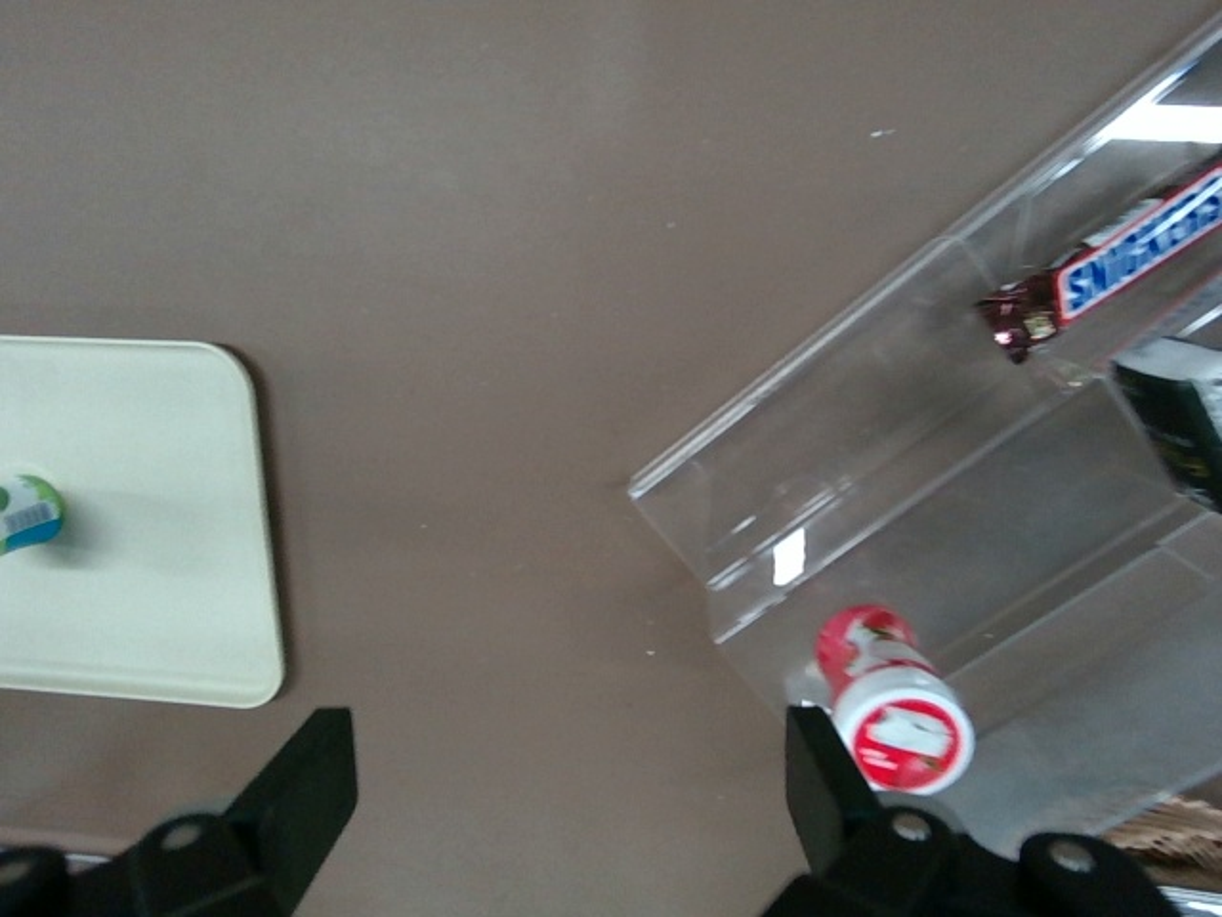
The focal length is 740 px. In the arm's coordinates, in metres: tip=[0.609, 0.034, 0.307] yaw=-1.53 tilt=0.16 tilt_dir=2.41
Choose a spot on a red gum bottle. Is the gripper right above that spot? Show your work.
Red gum bottle: pixel (892, 702)
Going straight down, the gripper lands at: (660, 424)
Error right in the picture ≈ 0.106 m
Error up in the picture ≈ -0.084 m
Picture right, in the arm's axes = (cos(yaw), sin(yaw)) = (cos(-1.53), sin(-1.53)) = (0.041, -0.999)
Picture up, in the arm's axes = (-sin(yaw), cos(yaw)) = (0.999, 0.041)
Move = error right × picture right + error up × picture up = 0.106 × (0.041, -0.999) + (-0.084) × (0.999, 0.041) = (-0.080, -0.109) m
Target = tip + move = (0.609, 0.034) + (-0.080, -0.109) = (0.529, -0.075) m
Distance to move = √((-0.080)² + (-0.109)²) = 0.135 m
Lined up (within 0.02 m)? 0.135 ≥ 0.02, so no
